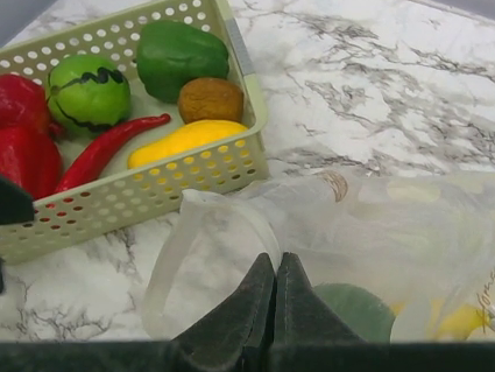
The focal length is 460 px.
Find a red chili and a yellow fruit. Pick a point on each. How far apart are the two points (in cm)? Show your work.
Red chili: at (90, 163), depth ≈ 44.2 cm
Yellow fruit: at (204, 132), depth ≈ 40.6 cm
Difference across the image ≈ 12.1 cm
Depth difference = 44.2 − 40.6 = 3.6 cm
Total distance = √(difference across the image² + depth difference²) = √(12.1² + 3.6²) = 12.6 cm
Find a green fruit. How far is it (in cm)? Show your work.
Location: (87, 90)
Opposite edges: (87, 55), (87, 134)
Size in pixels = 134 − 55 = 79 px
Physical size ≈ 7.7 cm
Distance = focal length × physical size ÷ size in pixels = 460 × 7.7 ÷ 79 = 44.8 cm
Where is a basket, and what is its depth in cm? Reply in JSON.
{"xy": [126, 196], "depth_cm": 39.1}
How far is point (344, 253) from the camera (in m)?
0.390
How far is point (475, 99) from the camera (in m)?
0.458
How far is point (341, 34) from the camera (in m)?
0.527
